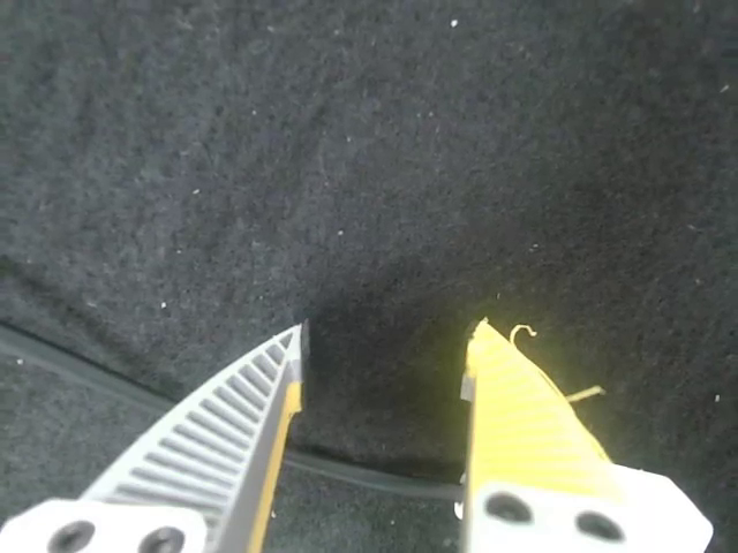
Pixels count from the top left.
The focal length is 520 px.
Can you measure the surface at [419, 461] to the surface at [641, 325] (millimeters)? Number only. 65
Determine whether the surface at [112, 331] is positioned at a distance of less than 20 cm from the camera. yes
